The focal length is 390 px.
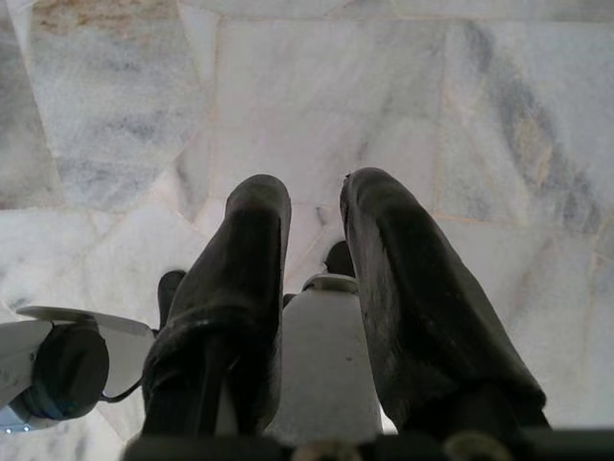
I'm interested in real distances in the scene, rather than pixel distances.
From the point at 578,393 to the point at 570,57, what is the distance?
0.54m

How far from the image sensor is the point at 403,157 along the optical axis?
2.102 feet

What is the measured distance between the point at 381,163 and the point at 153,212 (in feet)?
1.35

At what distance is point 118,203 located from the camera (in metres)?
0.70

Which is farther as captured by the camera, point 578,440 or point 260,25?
point 260,25

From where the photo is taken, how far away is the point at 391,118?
25.26 inches

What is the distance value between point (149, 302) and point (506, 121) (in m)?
0.68

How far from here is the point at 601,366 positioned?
612 millimetres

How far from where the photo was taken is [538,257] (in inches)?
24.41

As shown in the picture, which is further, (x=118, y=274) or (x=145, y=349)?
(x=118, y=274)

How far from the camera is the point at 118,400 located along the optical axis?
1.379 feet

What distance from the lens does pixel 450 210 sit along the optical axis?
63.4cm

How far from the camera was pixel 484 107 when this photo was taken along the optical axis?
0.62 m

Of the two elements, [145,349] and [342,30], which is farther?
[342,30]

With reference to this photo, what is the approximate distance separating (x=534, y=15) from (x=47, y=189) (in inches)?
35.50

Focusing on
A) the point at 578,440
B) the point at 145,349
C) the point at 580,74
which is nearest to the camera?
the point at 578,440

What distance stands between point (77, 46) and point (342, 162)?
21.20 inches

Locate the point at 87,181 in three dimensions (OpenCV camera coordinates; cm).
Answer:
(-40.4, -8.4, 71.4)

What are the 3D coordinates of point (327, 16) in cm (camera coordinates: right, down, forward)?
(3.7, -35.4, 65.1)

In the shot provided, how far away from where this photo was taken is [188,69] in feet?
2.24

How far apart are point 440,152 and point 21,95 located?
779 millimetres

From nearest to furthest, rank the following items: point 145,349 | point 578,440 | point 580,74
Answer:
point 578,440 < point 145,349 < point 580,74

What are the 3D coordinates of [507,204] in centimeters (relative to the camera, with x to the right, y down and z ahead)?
(32.5, -3.6, 62.4)
